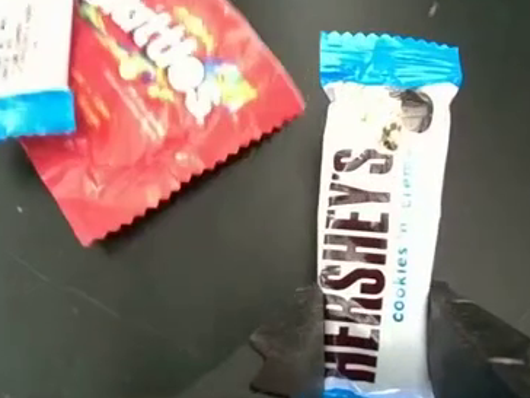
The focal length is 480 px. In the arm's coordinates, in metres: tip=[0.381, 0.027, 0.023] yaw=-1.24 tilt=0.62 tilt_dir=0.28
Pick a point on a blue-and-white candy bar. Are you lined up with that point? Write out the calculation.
Blue-and-white candy bar: pixel (383, 222)
Going straight down, the gripper lands at: (374, 312)
Offset right in the image ≈ 0.001 m
Offset up in the image ≈ 0.020 m
Image right, in the arm's axes = (cos(yaw), sin(yaw)) = (cos(-1.24), sin(-1.24)) = (0.325, -0.946)
Image up, in the arm's axes = (-sin(yaw), cos(yaw)) = (0.946, 0.325)
Move = offset right × image right + offset up × image up = 0.001 × (0.325, -0.946) + 0.020 × (0.946, 0.325) = (0.019, 0.006) m
Goal = tip + move = (0.381, 0.027) + (0.019, 0.006) = (0.400, 0.033) m
Distance to move = √(0.019² + 0.006²) = 0.01992 m
Lined up (within 0.02 m)? 0.01992 < 0.02, so yes
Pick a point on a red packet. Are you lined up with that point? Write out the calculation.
Red packet: pixel (156, 91)
Going straight down, the gripper lands at: (374, 312)
Offset right in the image ≈ -0.060 m
Offset up in the image ≈ 0.064 m
Image right, in the arm's axes = (cos(yaw), sin(yaw)) = (cos(-1.24), sin(-1.24)) = (0.325, -0.946)
Image up, in the arm's axes = (-sin(yaw), cos(yaw)) = (0.946, 0.325)
Move = offset right × image right + offset up × image up = -0.060 × (0.325, -0.946) + 0.064 × (0.946, 0.325) = (0.041, 0.078) m
Goal = tip + move = (0.381, 0.027) + (0.041, 0.078) = (0.422, 0.105) m
Distance to move = √(0.041² + 0.078²) = 0.088 m
Lined up (within 0.02 m)? 0.088 ≥ 0.02, so no
